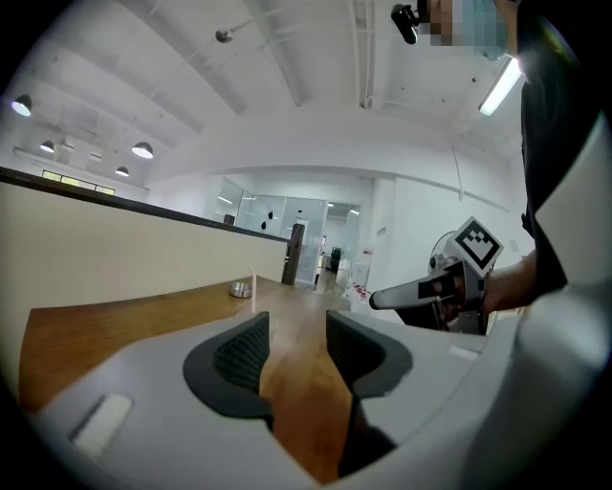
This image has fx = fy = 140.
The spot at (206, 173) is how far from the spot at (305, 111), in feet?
~8.0 feet.

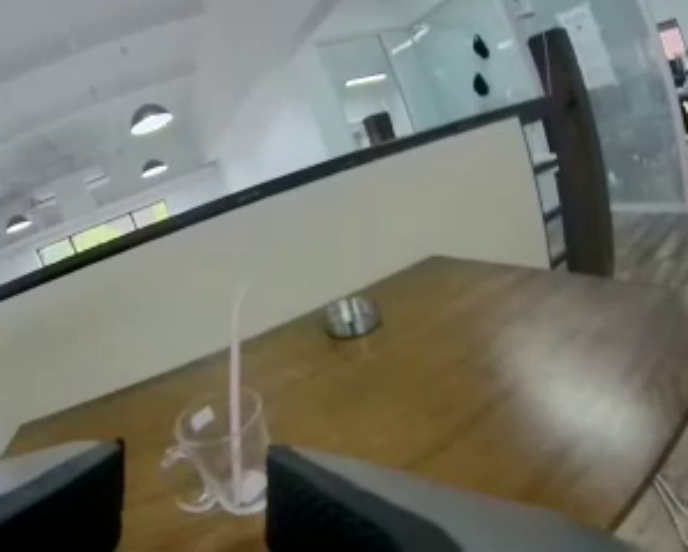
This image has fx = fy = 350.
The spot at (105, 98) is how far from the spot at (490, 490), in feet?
~17.8 feet.

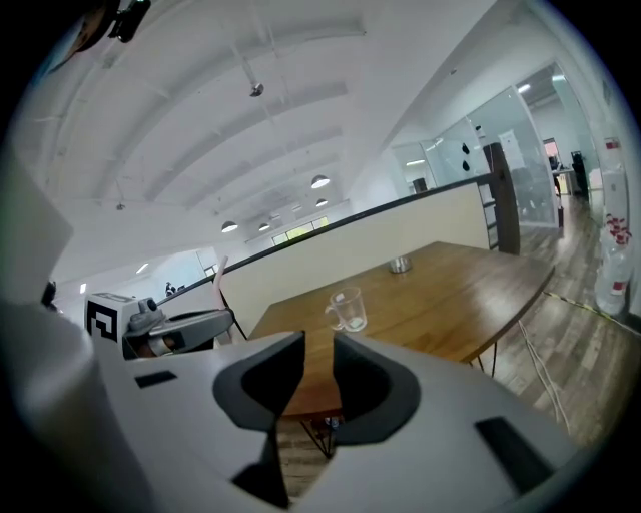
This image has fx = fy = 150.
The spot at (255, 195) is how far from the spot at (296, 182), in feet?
~4.9 feet.

